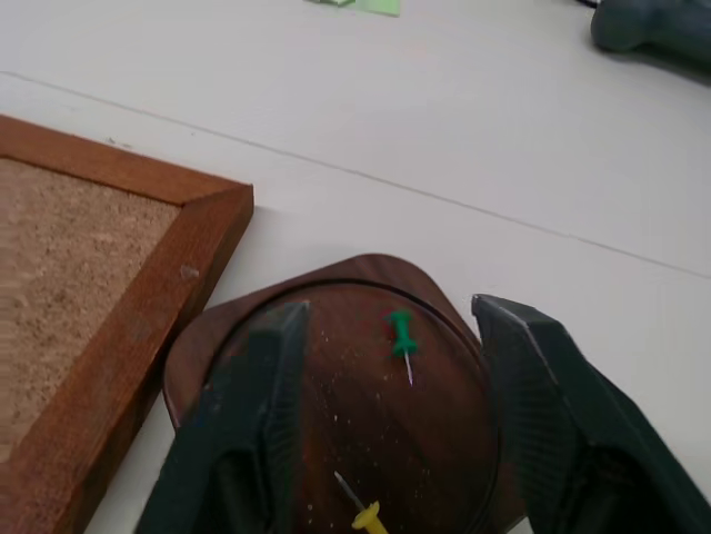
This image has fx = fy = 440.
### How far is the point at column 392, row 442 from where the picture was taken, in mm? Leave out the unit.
123

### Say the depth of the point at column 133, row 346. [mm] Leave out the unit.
122

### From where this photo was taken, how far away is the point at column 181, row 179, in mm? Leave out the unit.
162

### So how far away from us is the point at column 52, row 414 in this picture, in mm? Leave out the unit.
108

